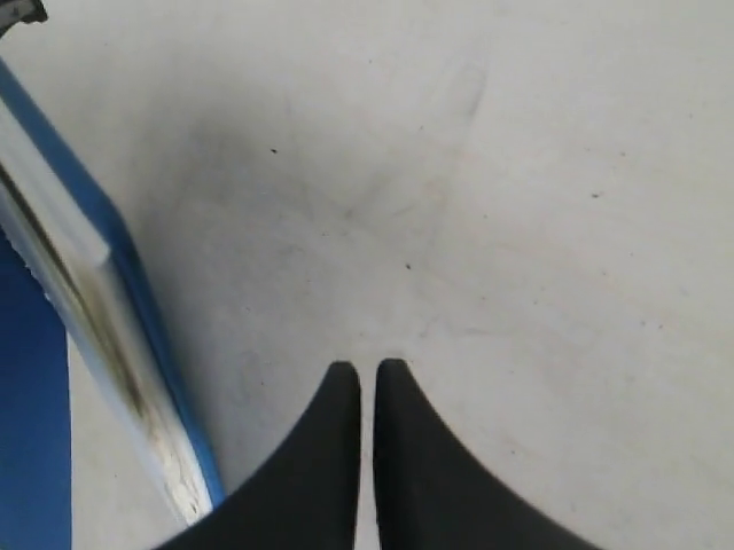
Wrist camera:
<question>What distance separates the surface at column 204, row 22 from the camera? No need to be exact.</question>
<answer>Estimated at 27 cm.</answer>
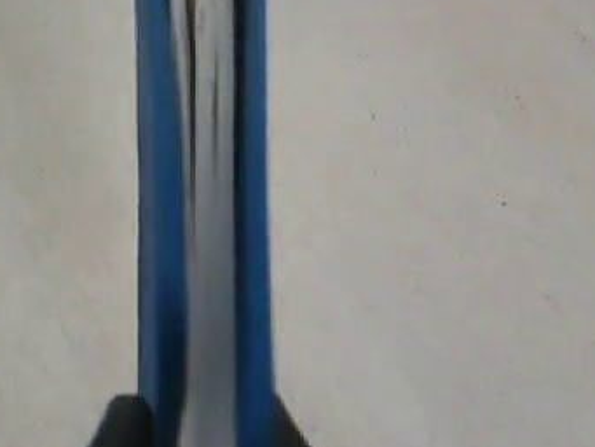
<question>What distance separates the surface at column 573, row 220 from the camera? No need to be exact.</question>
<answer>Estimated at 41 cm.</answer>
